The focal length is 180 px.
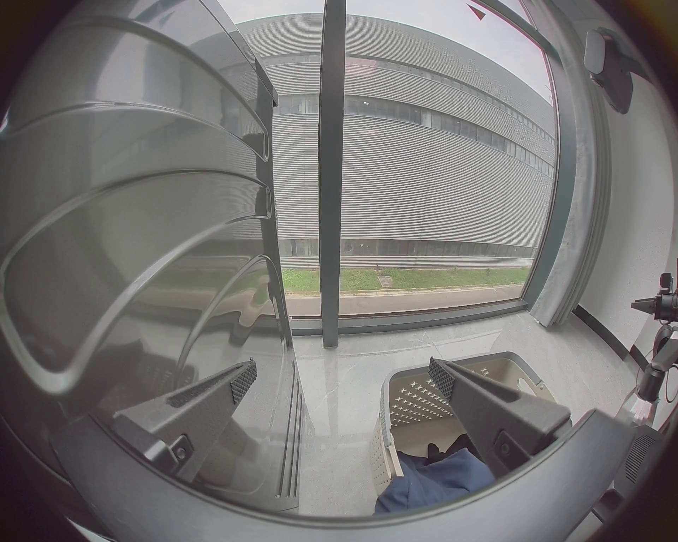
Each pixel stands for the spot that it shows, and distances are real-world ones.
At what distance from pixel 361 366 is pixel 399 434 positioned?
31.3 cm

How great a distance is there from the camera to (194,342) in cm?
9.6

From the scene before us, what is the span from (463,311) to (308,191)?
1063 mm

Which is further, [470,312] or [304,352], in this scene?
[470,312]

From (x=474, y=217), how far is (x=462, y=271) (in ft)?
0.98

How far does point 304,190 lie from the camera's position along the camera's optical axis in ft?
2.04

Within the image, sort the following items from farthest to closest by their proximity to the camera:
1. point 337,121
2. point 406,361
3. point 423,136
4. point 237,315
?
point 406,361, point 423,136, point 337,121, point 237,315

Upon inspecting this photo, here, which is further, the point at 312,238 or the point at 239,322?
the point at 312,238

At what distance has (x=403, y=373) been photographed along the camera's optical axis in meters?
0.32

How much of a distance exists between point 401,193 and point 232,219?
0.70 meters

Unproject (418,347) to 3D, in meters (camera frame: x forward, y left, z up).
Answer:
(0.794, -0.382, -0.367)

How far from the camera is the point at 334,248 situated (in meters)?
0.61

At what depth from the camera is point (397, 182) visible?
2.211 ft

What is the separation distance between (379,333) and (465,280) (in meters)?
0.58

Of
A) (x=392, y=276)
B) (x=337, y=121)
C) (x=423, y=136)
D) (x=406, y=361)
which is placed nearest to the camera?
(x=337, y=121)

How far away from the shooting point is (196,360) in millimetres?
95

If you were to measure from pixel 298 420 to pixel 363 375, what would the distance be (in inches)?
13.14

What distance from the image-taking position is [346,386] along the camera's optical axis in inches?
24.70

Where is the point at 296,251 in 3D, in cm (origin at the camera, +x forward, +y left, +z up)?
(73.6, 16.9, 7.9)

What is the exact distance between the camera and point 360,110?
0.54 meters

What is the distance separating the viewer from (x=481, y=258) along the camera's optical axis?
86.5cm

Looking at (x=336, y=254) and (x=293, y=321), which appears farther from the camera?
(x=293, y=321)

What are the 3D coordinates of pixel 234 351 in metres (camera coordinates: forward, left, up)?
(0.148, 0.096, -0.075)
